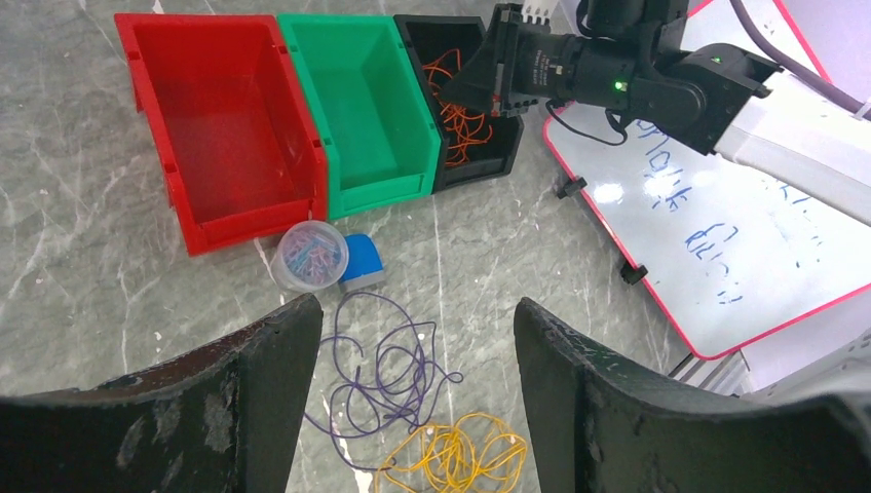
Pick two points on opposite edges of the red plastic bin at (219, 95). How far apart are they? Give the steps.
True span ≈ 12.1 cm
Opposite edges: (154, 138), (301, 90)
Span in the image = √((301 - 154)² + (138 - 90)²) = 155 px
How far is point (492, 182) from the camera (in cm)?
56.9
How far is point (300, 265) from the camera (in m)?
0.381
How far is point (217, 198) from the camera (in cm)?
40.0
